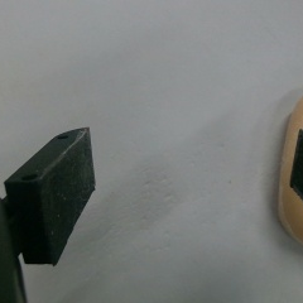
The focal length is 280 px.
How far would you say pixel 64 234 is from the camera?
8.5cm

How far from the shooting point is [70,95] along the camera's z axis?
15.8 cm

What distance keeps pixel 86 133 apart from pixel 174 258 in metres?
0.07

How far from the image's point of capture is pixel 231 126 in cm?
15.5

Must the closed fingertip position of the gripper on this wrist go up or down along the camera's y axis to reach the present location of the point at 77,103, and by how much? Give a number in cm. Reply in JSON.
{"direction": "up", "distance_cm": 2.2}

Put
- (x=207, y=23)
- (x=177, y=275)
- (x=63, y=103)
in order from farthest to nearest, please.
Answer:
(x=207, y=23) > (x=63, y=103) > (x=177, y=275)

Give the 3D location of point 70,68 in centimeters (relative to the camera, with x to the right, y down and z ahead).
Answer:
(-4.7, -4.8, 16.4)

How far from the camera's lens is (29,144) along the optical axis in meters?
0.15

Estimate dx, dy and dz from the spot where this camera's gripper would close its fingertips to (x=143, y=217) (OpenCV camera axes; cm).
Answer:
(-1.8, 3.7, 2.9)

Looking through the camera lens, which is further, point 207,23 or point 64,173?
point 207,23

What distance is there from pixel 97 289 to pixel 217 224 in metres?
0.06

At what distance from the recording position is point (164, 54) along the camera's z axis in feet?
0.56

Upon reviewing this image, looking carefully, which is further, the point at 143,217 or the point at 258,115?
the point at 258,115

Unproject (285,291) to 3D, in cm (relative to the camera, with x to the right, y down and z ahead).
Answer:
(6.4, 6.7, 12.5)

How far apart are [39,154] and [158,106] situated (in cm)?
8.6

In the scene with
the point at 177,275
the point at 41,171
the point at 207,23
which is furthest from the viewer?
the point at 207,23

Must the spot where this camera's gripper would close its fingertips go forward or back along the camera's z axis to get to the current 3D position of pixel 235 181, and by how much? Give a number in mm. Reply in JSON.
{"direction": "forward", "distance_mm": 37}

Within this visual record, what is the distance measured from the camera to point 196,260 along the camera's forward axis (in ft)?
0.42

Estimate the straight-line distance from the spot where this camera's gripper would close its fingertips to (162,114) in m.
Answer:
0.05

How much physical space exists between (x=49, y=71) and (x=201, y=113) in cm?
9.1

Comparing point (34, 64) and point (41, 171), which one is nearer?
point (41, 171)

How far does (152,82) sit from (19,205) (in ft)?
0.36

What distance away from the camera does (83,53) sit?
169 millimetres

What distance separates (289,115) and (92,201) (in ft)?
0.41

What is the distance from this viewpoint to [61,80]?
16.1 centimetres

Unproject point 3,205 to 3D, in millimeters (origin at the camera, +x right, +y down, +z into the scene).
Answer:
(-38, 14, 74)

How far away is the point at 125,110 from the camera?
6.15 inches
